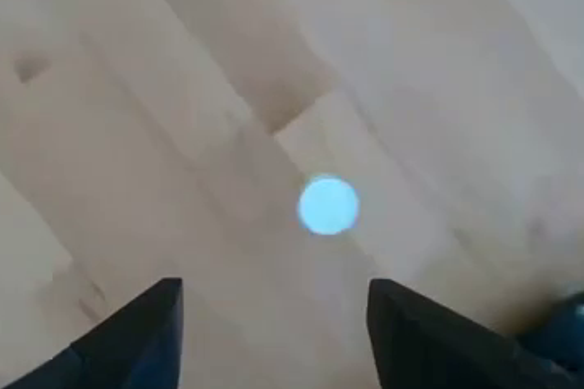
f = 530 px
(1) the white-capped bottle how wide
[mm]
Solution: 34 mm.
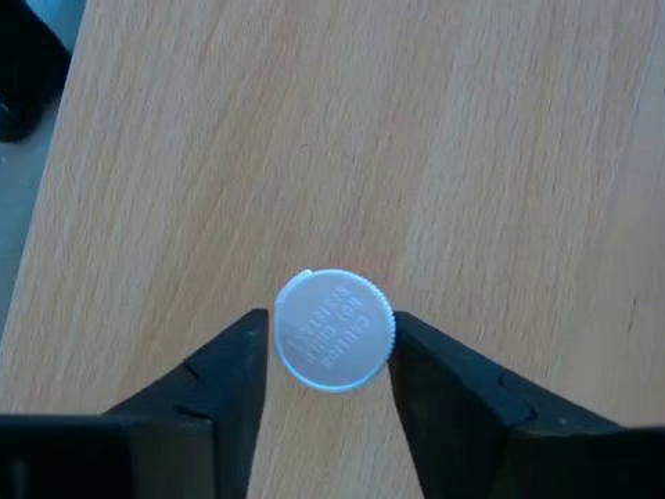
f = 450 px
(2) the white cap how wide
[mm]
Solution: 26 mm.
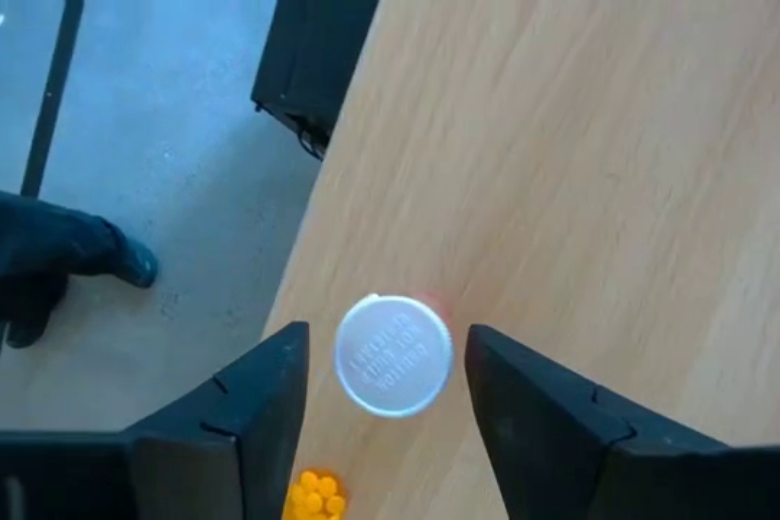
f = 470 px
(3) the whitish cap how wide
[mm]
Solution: 25 mm.
